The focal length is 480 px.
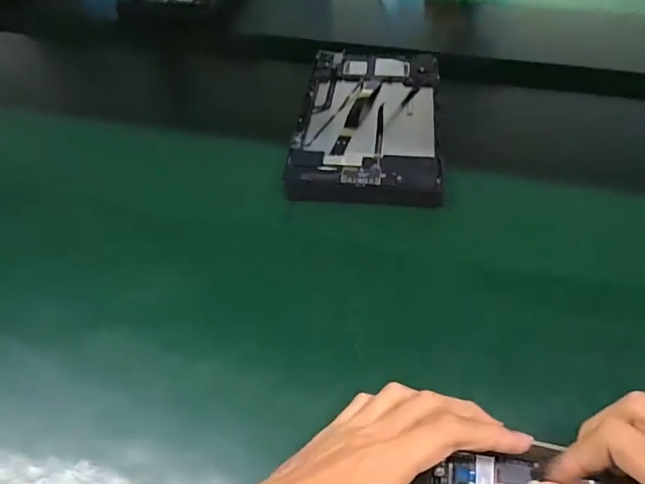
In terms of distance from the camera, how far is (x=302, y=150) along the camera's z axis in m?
0.480

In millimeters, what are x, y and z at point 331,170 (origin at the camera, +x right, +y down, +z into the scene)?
(10, -69, 457)

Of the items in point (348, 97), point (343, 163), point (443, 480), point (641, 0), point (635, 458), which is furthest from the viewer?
point (641, 0)

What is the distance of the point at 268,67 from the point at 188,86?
172 mm

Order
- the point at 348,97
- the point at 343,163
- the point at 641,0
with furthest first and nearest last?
the point at 641,0
the point at 348,97
the point at 343,163

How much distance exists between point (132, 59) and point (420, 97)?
647mm

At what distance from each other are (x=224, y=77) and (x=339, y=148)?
61.5cm

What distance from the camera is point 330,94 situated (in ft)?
1.782

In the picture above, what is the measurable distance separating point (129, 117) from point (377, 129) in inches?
25.89

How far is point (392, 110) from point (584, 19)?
2.220 ft

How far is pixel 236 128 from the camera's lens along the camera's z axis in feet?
3.455

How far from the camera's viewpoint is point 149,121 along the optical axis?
39.06 inches

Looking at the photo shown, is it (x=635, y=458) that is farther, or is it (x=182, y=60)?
(x=182, y=60)

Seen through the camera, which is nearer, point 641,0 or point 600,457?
point 600,457

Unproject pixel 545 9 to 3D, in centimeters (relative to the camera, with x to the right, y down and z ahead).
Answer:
(46.1, -48.1, 96.1)

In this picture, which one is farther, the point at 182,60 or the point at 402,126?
the point at 182,60

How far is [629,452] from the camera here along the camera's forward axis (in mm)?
226

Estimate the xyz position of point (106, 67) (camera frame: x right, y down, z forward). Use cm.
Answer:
(-40.0, -32.4, 91.7)

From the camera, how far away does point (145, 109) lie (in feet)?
3.215

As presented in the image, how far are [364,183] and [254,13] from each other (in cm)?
68.5

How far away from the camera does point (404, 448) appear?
0.253m

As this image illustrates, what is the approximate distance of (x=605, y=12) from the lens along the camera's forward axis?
906 mm

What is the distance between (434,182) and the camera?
0.439 metres
